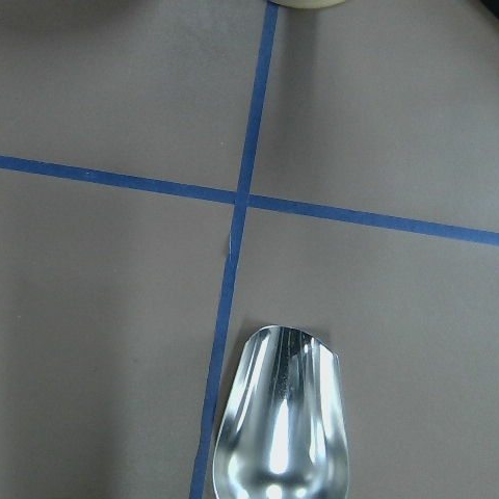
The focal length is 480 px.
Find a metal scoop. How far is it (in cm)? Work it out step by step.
Location: (281, 446)
Opposite edges: (225, 412), (342, 412)
Span in pixels = 342 - 225 = 117 px
Physical span ≈ 9.1 cm
Depth = focal length · physical span / span in pixels = 480 · 9.1 / 117 = 37.3 cm
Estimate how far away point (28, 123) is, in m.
0.379
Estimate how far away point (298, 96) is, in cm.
38.5
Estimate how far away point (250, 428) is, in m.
0.363
